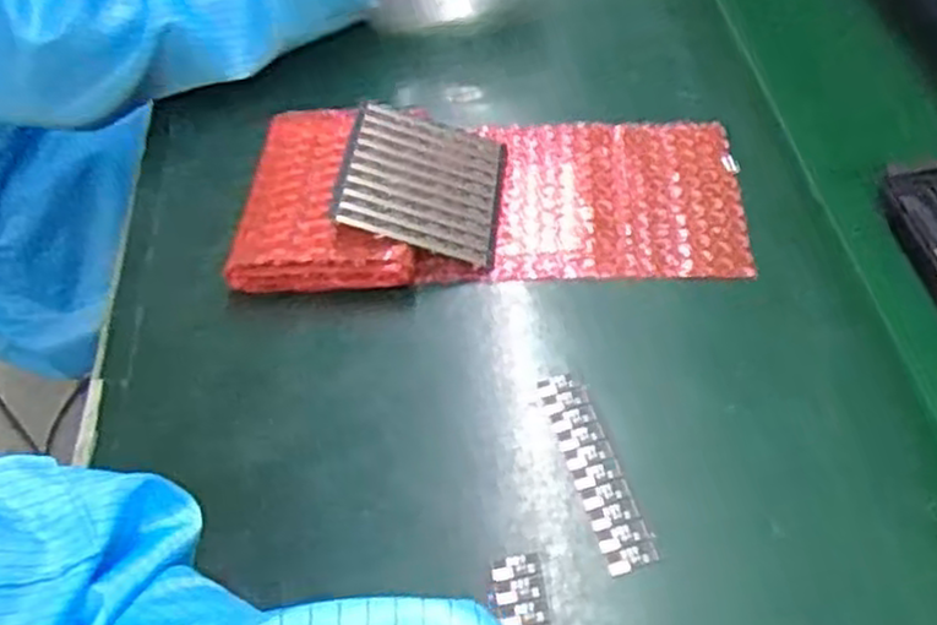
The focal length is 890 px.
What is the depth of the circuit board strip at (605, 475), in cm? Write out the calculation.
Edge pixels: (556, 375), (638, 570)
True span ≈ 9.2 cm
Apparent span = sqrt((638 - 556)^2 + (570 - 375)^2) = 212 px
Distance = focal length * true span / apparent span = 890 * 9.2 / 212 = 38.6 cm
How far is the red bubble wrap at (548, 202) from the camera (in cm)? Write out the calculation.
Edge pixels: (244, 205), (739, 185)
True span ≈ 27.6 cm
Apparent span = sqrt((739 - 244)^2 + (205 - 185)^2) = 495 px
Distance = focal length * true span / apparent span = 890 * 27.6 / 495 = 49.6 cm
